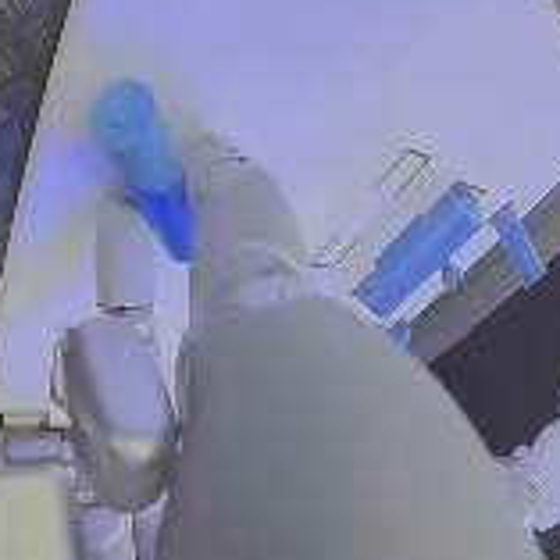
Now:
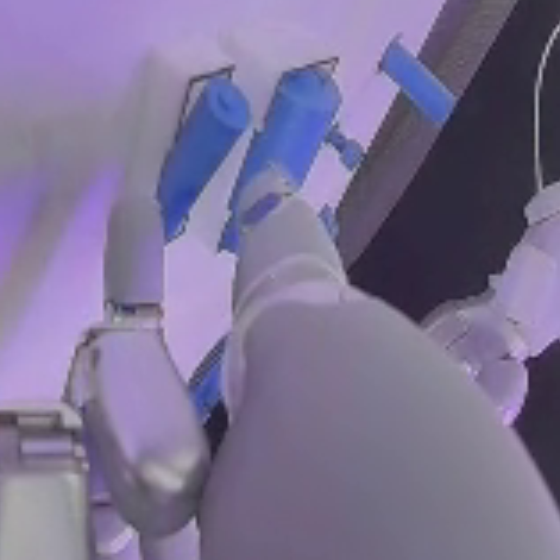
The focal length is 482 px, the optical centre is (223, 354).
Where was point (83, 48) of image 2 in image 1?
[365, 84]
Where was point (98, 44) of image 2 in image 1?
[371, 87]
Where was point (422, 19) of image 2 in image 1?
[531, 195]
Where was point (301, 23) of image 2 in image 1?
[466, 151]
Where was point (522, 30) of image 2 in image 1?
out of view
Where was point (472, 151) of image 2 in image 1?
[520, 338]
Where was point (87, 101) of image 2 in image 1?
[345, 122]
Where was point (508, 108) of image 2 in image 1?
out of view
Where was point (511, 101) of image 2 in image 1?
out of view
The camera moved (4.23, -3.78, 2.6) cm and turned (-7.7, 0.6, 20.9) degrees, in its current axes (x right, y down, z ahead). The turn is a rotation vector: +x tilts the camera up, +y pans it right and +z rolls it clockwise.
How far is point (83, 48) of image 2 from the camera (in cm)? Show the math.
Same point in image 1: (365, 84)
Lens distortion: too large to triangulate
Depth ≈ 9.4 cm
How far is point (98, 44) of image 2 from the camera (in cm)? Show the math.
Same point in image 1: (371, 87)
Lens distortion: too large to triangulate
Depth ≈ 9.7 cm
